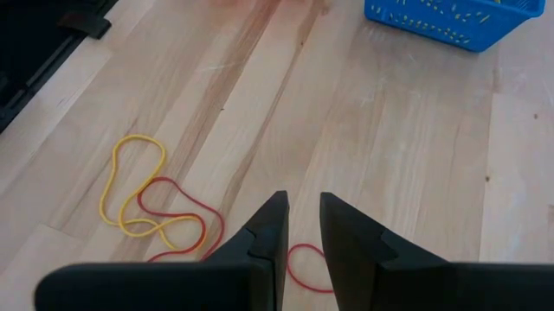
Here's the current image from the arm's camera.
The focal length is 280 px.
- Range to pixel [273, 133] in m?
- 0.251 metres
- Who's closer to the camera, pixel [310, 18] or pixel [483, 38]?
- pixel [483, 38]
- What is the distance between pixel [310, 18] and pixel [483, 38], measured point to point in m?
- 0.170 metres
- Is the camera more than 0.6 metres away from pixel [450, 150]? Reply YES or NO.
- NO
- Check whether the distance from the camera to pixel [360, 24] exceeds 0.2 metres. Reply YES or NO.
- YES
